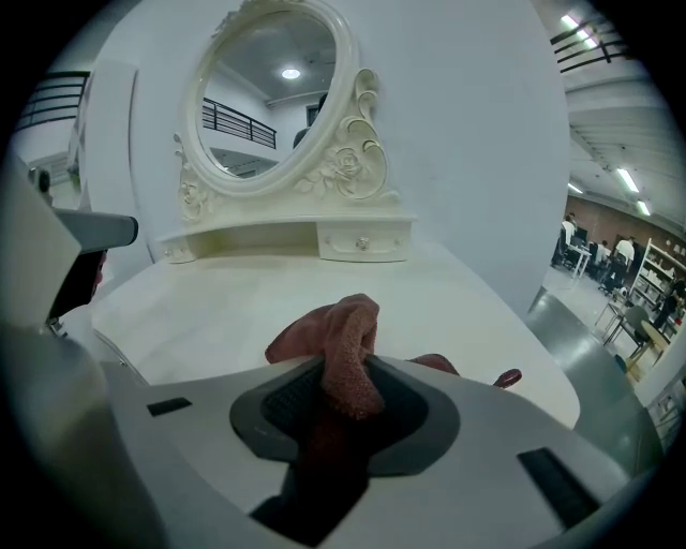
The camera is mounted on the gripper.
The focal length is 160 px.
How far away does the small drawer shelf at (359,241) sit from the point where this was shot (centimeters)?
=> roughly 28.3cm
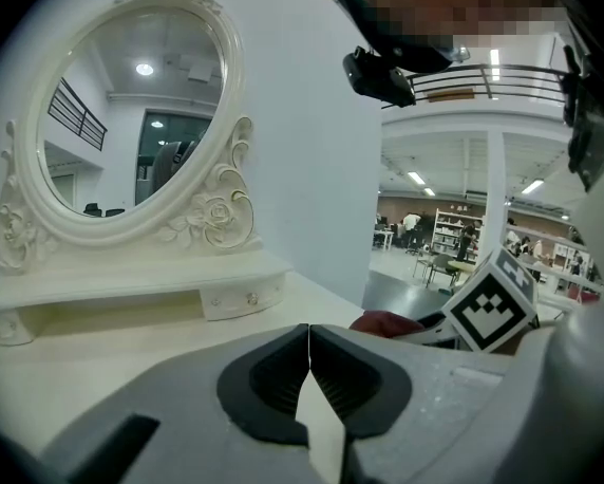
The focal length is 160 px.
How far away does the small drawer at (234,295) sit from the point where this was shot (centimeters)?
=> roughly 26.4cm
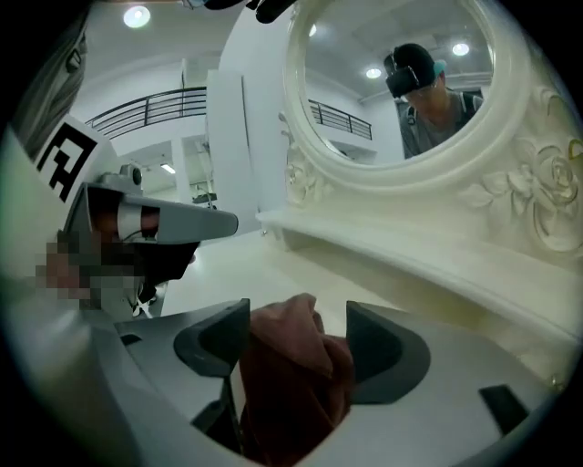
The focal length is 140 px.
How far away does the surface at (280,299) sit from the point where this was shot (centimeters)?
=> roughly 21.2cm
